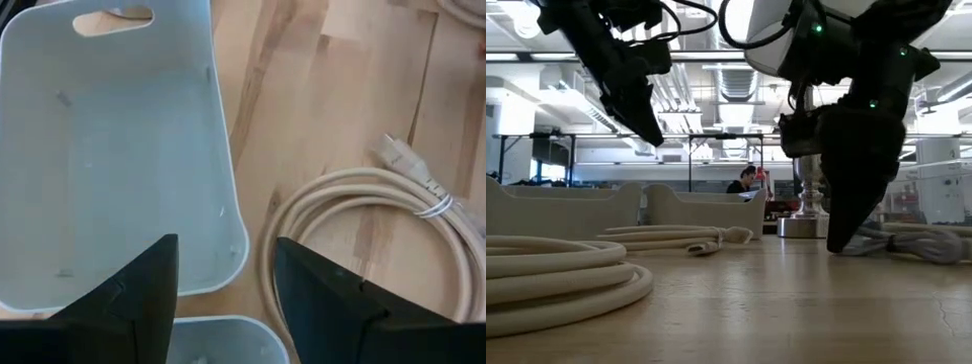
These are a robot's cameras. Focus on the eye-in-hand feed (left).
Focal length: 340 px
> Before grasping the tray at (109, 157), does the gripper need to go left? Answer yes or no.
yes
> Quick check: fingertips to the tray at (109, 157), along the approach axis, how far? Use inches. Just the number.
6.8
